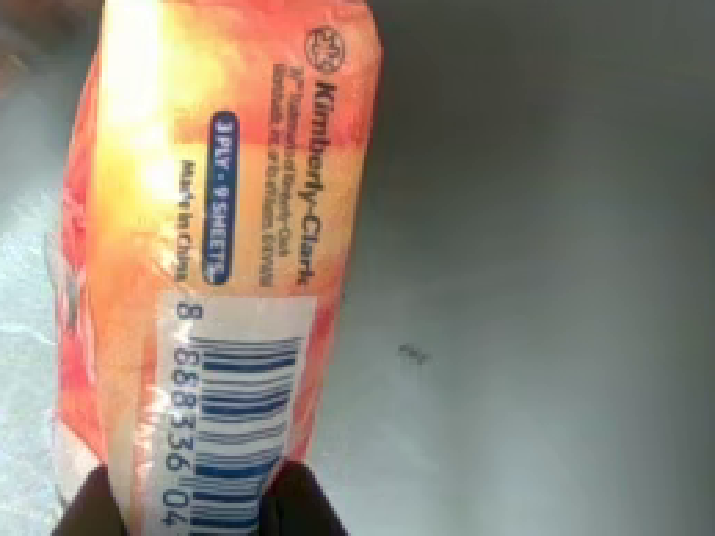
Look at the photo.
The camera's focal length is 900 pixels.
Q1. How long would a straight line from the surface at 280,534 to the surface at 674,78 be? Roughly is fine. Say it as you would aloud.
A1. four inches

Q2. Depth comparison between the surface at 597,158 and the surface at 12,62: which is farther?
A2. the surface at 597,158

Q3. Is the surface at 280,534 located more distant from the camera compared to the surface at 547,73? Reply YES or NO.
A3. NO

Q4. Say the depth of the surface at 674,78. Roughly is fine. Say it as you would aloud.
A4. six inches

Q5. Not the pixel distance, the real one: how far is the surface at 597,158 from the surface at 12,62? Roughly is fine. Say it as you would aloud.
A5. four inches

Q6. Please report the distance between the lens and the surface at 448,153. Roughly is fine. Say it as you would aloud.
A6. six inches

